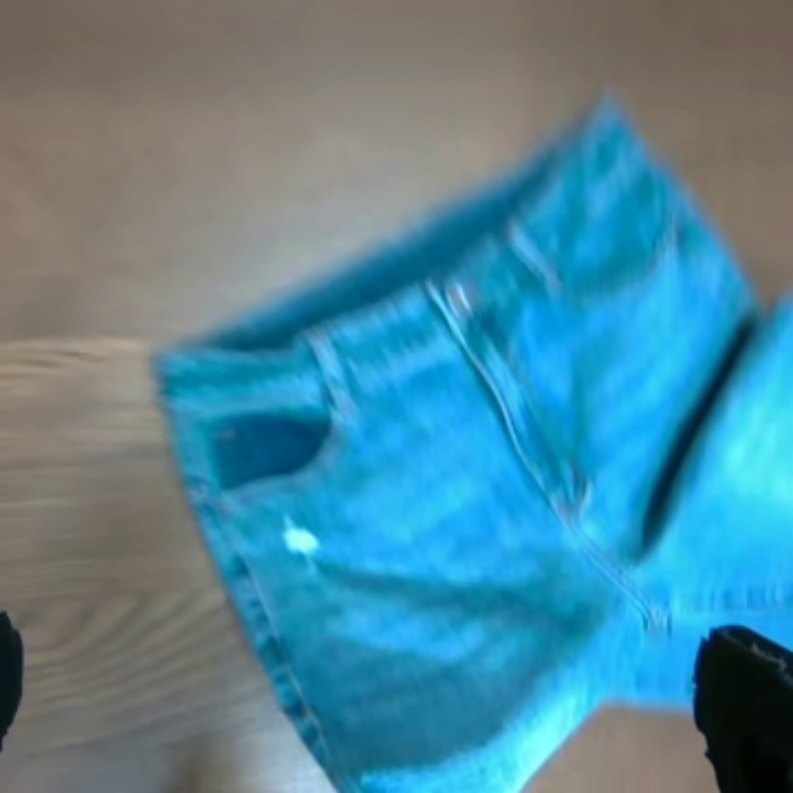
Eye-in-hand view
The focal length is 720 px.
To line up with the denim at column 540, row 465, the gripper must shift right.
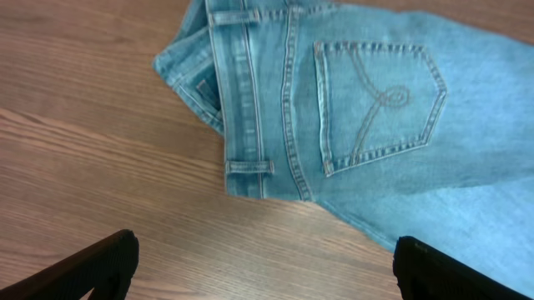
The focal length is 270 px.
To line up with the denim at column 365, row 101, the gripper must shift right.
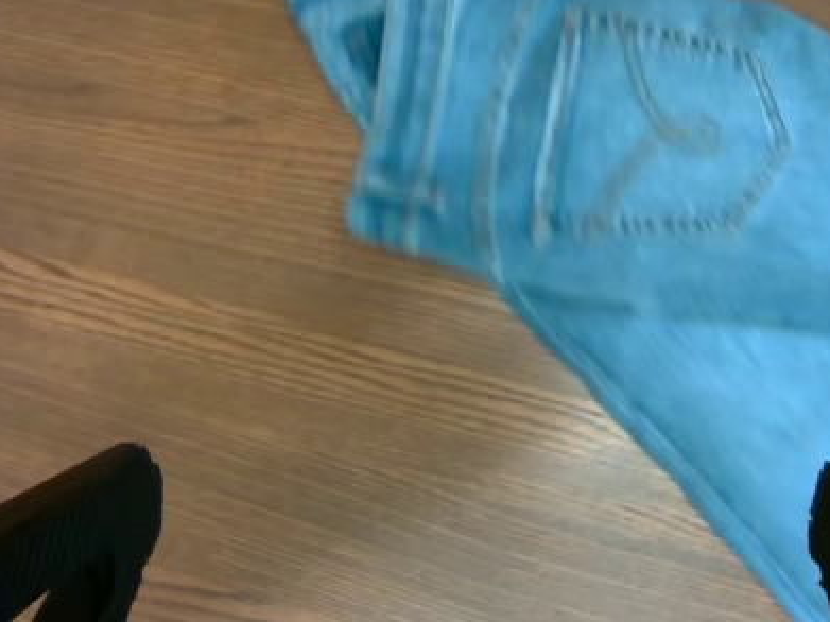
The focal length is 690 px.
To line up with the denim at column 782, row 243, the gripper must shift right.
